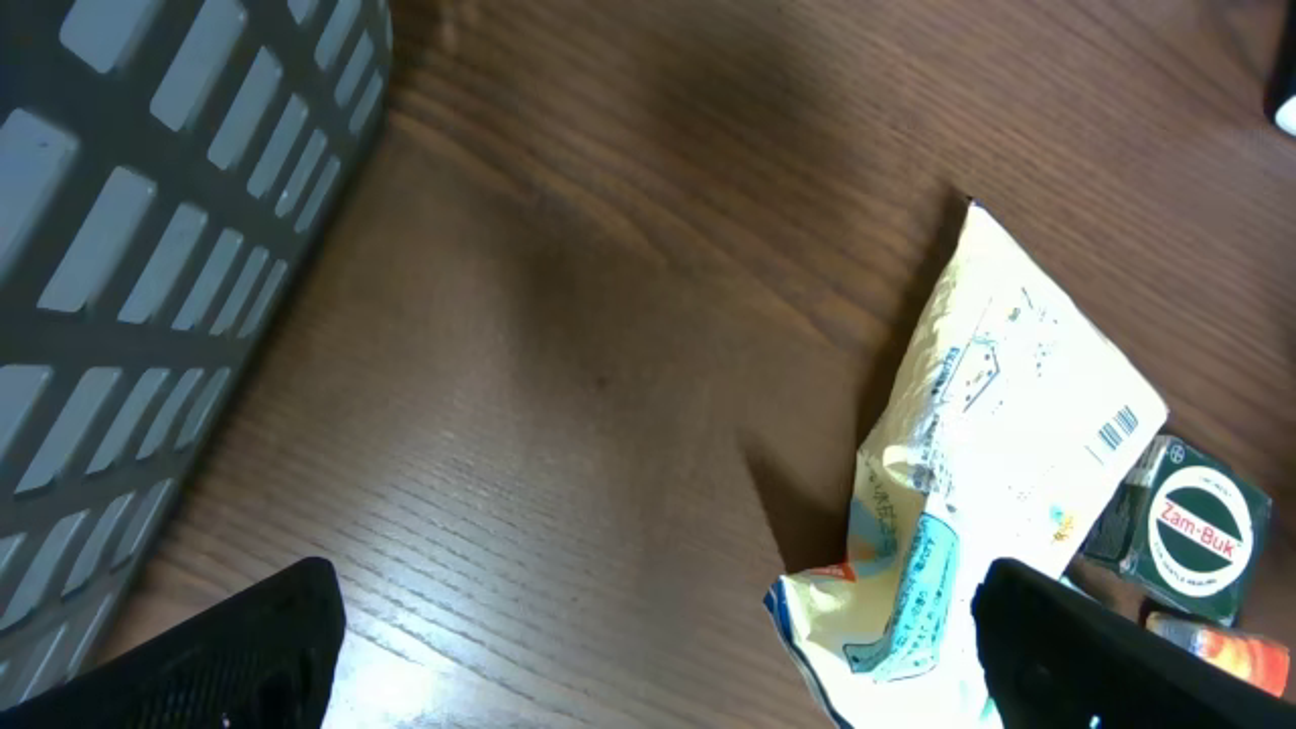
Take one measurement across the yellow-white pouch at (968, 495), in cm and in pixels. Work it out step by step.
Actual size ≈ 9.8 cm
Endpoints: (865, 442), (1075, 551)
Apparent size = √((1075 − 865)² + (551 − 442)²) = 237 px
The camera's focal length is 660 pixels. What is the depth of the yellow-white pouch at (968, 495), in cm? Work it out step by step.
Depth = focal length × actual size / apparent size = 660 × 9.8 / 237 = 27.3 cm
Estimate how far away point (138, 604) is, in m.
0.23
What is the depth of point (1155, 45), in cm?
32.5
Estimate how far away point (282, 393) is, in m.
0.25
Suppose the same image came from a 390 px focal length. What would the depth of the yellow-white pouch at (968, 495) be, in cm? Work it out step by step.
Depth = focal length × actual size / apparent size = 390 × 9.8 / 237 = 16.1 cm
